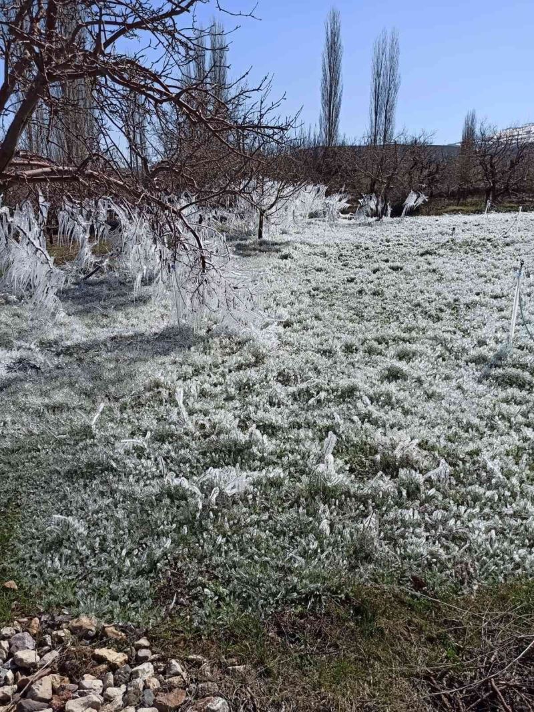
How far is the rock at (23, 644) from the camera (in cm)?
296.5
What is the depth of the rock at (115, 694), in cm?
261.7
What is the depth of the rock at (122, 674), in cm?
273.6
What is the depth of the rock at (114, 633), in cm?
300.2
